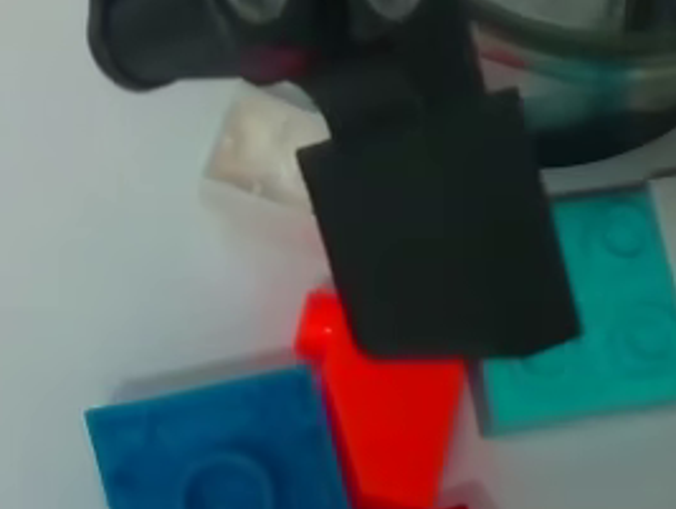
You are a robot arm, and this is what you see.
Pixel (102, 434) is how far from pixel (340, 330) in centimetres?
That's roughly 3.6cm.
camera to pixel (403, 479) distance pls
Use centimetres.
About 20.9cm.
What's the distance to pixel (619, 87) from the camera position in centimetres?
Maybe 20.2cm.
Along the viewing direction, how far away is pixel (77, 236) in centimetres?
22.1cm.
From where this photo was taken, how far away is pixel (560, 398) in centimetres?
About 21.6cm.
Give me the depth of pixel (300, 219). Use centimetres.
Maybe 21.9cm.
